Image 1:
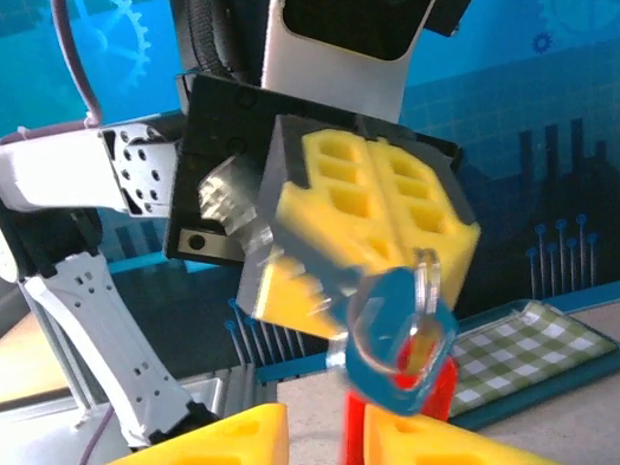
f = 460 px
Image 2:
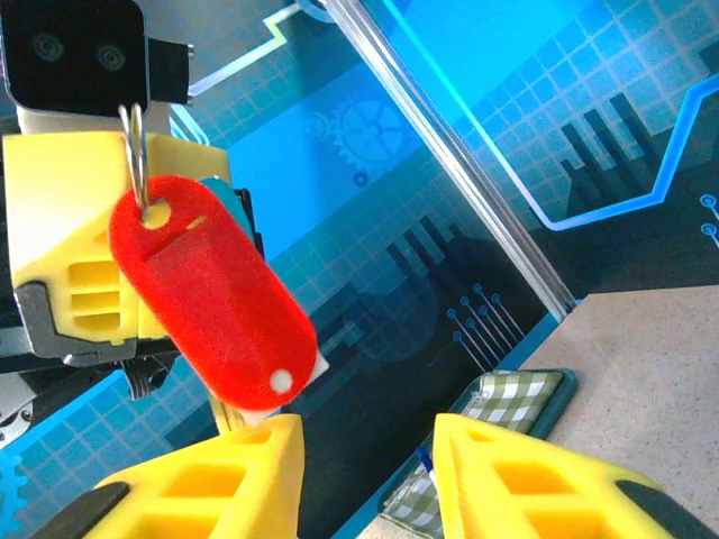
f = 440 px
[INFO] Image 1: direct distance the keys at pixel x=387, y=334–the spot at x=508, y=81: 29 in.
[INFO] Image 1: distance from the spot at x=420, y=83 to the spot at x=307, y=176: 26 in.
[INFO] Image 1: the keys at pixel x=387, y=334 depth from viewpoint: 3 in.
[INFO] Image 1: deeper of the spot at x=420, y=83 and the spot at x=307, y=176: The spot at x=420, y=83.
